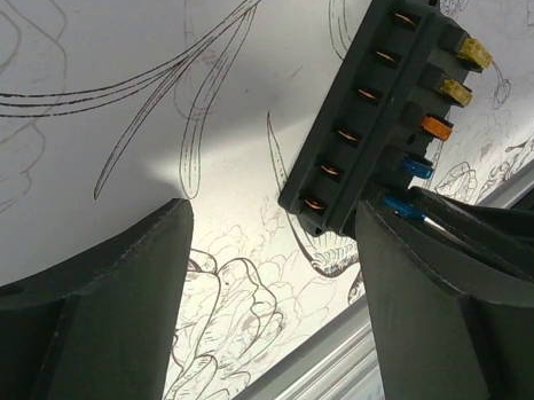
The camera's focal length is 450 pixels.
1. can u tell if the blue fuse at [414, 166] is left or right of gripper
right
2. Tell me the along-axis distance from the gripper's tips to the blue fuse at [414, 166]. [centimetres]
2.6
